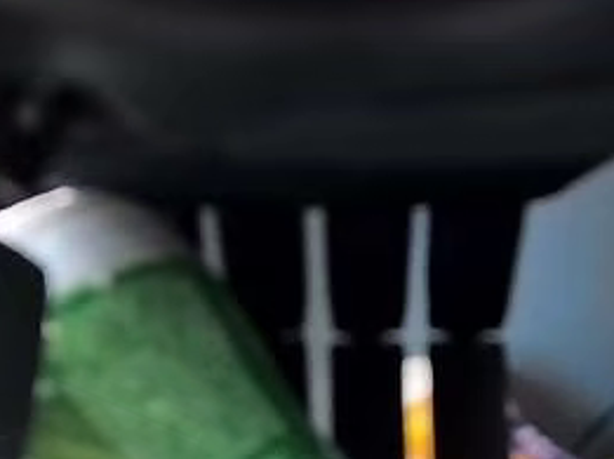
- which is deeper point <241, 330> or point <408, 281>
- Point <408, 281>.
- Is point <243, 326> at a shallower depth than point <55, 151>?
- Nope.
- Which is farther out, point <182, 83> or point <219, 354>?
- Point <219, 354>.
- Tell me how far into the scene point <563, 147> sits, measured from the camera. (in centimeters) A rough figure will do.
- 6 centimetres.
